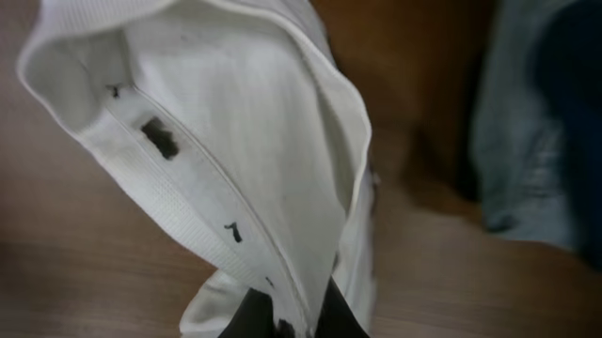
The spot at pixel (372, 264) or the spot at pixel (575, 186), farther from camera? spot at pixel (372, 264)
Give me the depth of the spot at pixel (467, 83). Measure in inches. 10.6
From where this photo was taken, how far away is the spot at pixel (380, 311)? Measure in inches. 10.9
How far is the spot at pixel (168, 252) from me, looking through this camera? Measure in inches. 10.1
